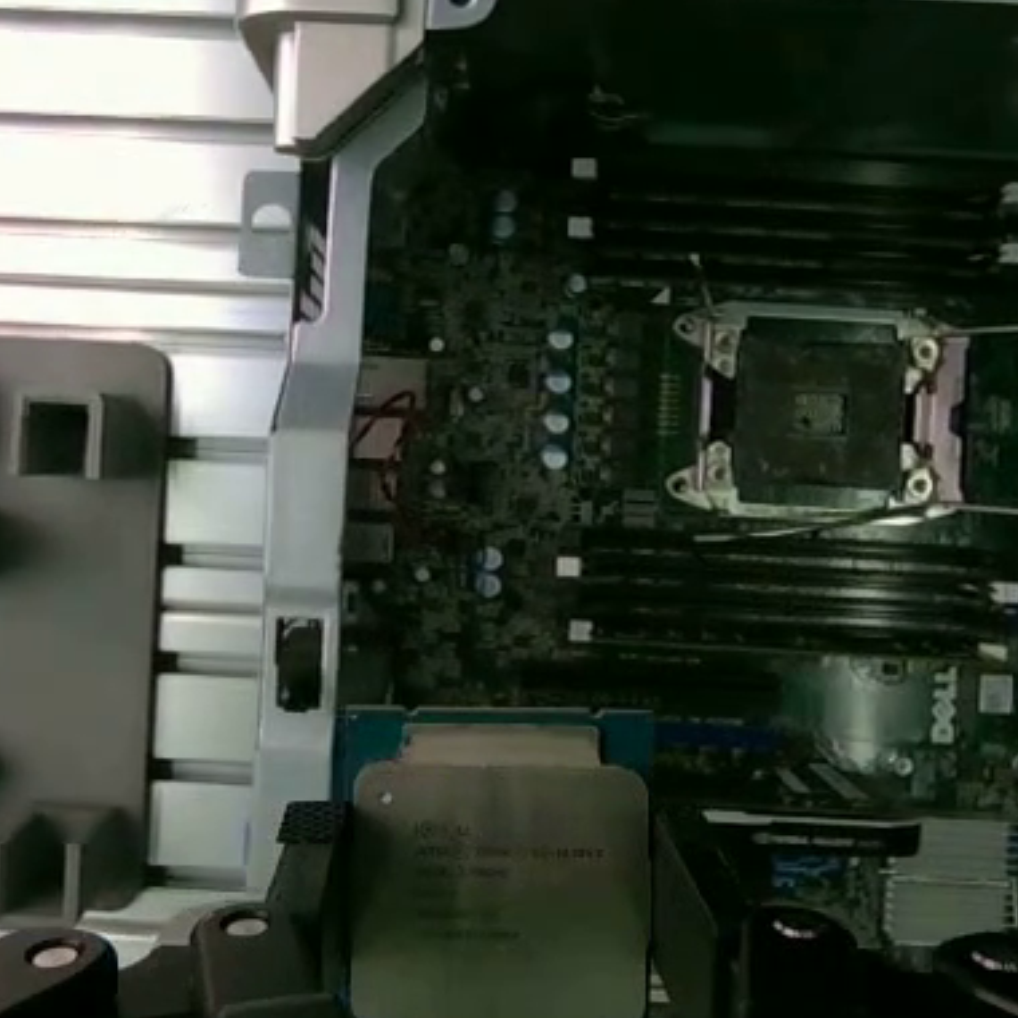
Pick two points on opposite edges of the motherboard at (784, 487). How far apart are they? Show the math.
Real span ≈ 21.6 cm
Endpoints: (767, 809), (802, 164)
Apparent span = √((802 − 767)² + (809 − 164)²) = 646 px
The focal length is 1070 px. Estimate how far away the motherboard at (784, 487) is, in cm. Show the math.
Depth = focal length × real span ÷ apparent span = 1070 × 21.6 ÷ 646 = 35.8 cm
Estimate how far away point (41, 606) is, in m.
0.389
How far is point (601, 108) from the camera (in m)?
0.339
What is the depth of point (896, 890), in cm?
36.3
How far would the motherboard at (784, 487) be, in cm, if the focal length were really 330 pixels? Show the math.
Depth = focal length × real span ÷ apparent span = 330 × 21.6 ÷ 646 = 11.0 cm
